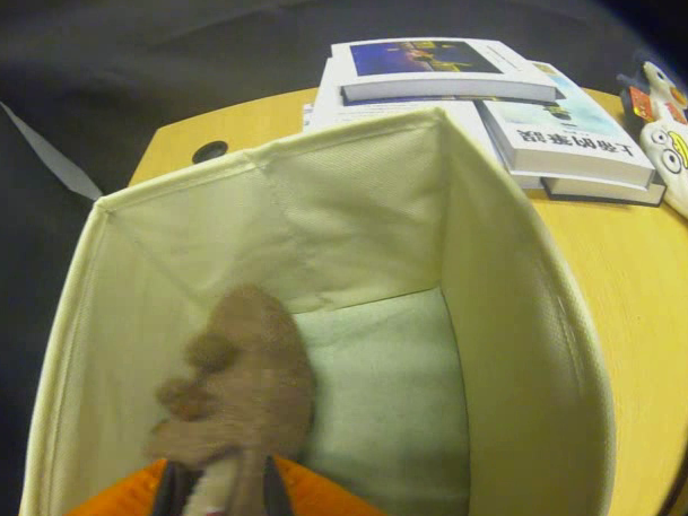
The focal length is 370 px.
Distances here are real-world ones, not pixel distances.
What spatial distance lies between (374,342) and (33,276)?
0.627m

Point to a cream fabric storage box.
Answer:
[534, 385]

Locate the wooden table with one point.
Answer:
(649, 282)

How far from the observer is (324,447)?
0.669ft

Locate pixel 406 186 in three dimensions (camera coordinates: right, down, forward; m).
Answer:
(0.034, -0.042, 0.188)

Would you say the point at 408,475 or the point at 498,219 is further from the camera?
the point at 408,475

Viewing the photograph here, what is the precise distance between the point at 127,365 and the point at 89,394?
0.031 meters

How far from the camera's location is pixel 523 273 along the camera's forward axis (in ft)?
0.419

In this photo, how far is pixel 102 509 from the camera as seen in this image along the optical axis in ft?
0.204

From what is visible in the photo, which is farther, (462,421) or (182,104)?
(182,104)

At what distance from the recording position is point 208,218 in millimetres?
184

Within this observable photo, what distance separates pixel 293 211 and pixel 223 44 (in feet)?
1.744

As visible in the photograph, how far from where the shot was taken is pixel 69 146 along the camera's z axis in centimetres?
62.1

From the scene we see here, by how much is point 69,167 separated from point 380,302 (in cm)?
78.7

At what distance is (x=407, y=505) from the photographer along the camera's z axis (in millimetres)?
172

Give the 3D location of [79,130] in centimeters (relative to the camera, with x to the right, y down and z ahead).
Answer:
(-50.9, -34.3, 59.5)

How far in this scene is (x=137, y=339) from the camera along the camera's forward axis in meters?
0.160

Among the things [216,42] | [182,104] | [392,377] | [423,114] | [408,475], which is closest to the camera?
[423,114]

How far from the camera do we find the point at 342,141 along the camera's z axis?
0.533ft

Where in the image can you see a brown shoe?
(247, 374)
